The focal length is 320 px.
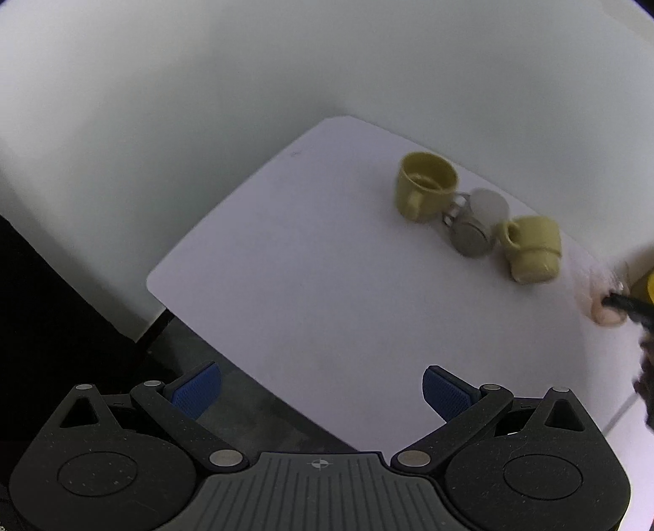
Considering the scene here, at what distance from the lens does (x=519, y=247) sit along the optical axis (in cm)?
37.3

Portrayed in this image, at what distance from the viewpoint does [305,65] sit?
1.828 feet

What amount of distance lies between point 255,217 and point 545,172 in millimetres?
491

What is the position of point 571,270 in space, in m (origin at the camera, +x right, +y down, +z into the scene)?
(0.425, -0.002, 0.427)

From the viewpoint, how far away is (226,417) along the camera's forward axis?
997 millimetres

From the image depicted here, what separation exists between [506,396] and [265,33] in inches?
28.66

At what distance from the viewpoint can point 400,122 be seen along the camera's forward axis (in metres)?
0.548

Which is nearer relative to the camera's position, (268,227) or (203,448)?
(203,448)

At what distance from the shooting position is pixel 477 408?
0.078m

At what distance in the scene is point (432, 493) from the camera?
0.150 feet

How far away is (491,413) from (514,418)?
0.045 ft

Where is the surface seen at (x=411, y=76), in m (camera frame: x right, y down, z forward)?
(0.145, -0.331, 0.462)

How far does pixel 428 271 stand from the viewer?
412 mm

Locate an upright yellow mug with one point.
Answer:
[425,184]

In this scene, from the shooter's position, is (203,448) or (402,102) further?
(402,102)

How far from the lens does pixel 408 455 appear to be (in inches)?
2.32

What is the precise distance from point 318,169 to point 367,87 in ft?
0.671

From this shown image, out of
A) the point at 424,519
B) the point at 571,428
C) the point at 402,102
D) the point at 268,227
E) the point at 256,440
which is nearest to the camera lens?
the point at 424,519
